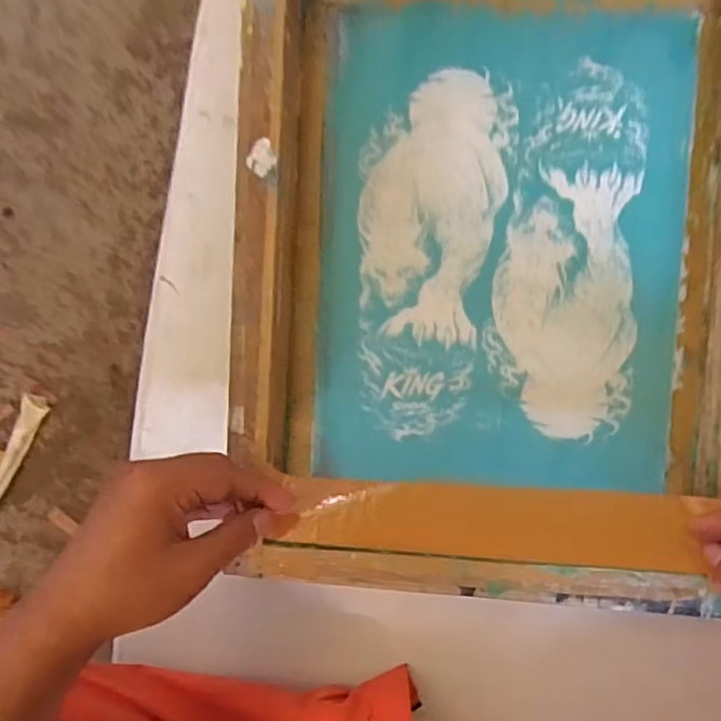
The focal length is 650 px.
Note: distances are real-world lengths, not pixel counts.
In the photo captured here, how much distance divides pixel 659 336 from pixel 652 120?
0.148m

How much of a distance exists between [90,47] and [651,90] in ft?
1.488

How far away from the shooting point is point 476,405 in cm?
46.9

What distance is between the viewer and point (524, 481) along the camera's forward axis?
46.3cm

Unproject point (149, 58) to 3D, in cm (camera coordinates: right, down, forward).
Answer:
(-17.2, -24.5, 59.3)

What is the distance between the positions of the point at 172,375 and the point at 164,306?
0.052 meters

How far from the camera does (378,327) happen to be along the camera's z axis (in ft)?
1.583

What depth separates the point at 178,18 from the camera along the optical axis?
589mm

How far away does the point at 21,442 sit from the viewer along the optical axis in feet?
1.914

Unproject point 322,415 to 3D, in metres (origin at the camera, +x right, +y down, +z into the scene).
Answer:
(-0.027, 0.043, 0.486)

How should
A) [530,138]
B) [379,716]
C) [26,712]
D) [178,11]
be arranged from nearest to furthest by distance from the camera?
[26,712] < [379,716] < [530,138] < [178,11]

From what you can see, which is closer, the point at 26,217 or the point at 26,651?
the point at 26,651

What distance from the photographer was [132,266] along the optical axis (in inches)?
22.89

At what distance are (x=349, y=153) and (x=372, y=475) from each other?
232 millimetres

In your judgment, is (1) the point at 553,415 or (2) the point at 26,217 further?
(2) the point at 26,217

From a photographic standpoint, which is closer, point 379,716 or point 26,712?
point 26,712

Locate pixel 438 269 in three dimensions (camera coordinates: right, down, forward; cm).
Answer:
(5.8, -6.3, 47.8)

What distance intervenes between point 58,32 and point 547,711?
0.687m

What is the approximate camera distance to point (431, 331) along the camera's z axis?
477mm

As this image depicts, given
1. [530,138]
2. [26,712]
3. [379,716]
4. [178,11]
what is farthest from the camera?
[178,11]

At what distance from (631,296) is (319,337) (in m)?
0.226

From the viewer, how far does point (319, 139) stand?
1.631ft

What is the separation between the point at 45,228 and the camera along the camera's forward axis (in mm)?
597
